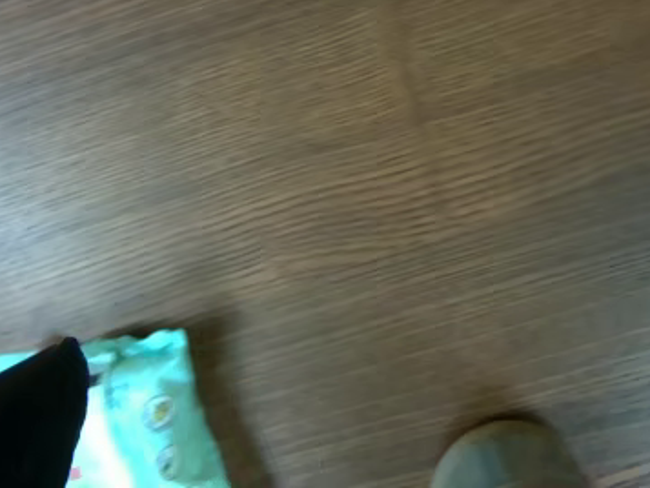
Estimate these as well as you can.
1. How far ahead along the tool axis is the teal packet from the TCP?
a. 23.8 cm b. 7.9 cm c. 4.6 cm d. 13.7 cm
b
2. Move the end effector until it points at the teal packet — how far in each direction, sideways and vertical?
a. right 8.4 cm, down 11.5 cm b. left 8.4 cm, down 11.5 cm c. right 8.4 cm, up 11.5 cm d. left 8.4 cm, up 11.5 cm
b
